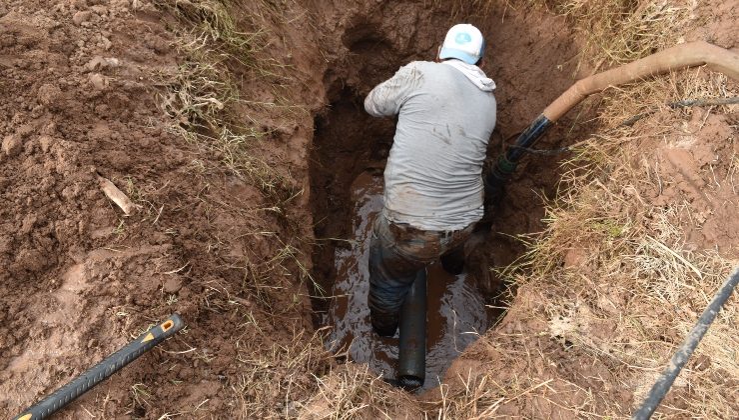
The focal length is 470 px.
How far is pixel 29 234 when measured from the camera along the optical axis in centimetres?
173

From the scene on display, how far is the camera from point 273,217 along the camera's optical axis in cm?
236

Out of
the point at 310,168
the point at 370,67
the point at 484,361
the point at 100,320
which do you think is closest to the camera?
the point at 100,320

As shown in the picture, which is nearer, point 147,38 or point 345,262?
point 147,38

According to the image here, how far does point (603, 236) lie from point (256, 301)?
169cm

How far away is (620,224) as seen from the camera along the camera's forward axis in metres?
2.27

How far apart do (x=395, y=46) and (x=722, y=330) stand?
2.60 metres

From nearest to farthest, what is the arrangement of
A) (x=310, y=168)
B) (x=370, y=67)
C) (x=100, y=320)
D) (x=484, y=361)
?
(x=100, y=320) → (x=484, y=361) → (x=310, y=168) → (x=370, y=67)

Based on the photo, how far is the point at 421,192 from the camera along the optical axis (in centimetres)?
255

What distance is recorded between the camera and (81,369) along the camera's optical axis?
63.9 inches

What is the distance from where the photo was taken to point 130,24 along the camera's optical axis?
219cm

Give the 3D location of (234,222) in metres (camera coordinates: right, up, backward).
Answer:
(-0.61, -0.06, -2.10)

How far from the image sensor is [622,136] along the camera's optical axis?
2.54 metres

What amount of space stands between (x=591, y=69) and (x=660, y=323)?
165 cm

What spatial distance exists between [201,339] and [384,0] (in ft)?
8.36

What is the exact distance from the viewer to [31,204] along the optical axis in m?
1.75

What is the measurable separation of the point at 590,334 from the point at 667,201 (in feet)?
2.45

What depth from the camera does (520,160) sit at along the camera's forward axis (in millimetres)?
3135

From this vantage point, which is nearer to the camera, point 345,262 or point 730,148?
point 730,148

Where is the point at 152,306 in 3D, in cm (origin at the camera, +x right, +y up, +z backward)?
(-83, -37, -178)

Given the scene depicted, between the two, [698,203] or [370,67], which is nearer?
[698,203]

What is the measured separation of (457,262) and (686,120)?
1.66 meters

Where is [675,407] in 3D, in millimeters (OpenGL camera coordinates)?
(1201, -774, -1832)
